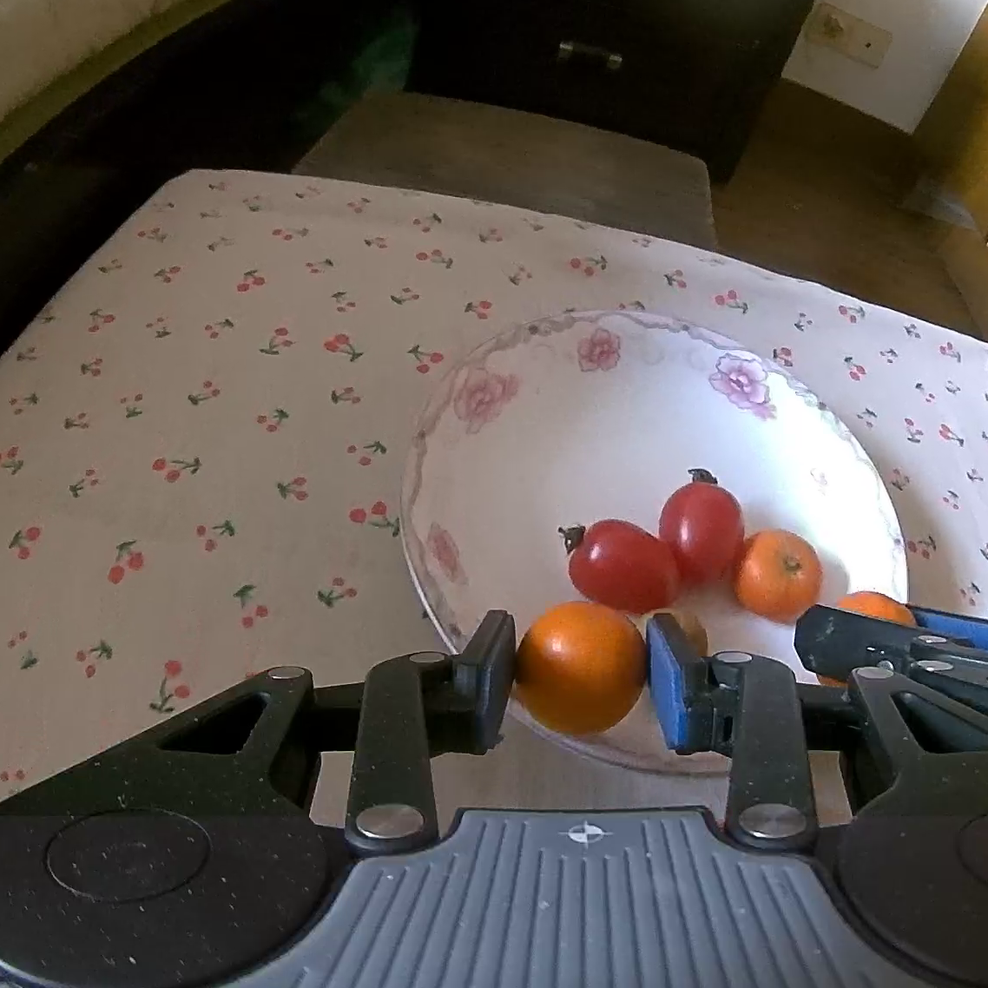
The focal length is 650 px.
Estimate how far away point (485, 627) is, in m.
0.140
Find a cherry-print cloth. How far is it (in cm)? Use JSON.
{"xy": [160, 509], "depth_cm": 20.0}
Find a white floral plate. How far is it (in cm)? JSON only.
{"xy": [579, 415], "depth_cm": 26.2}
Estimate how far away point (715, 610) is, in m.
0.229
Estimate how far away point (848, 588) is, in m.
0.234
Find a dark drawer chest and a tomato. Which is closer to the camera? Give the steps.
Dark drawer chest: pixel (652, 16), depth: about 75.0 cm
Tomato: pixel (618, 564), depth: about 20.5 cm
Compare the depths: 20.5 < 75.0
Closer to the camera: tomato
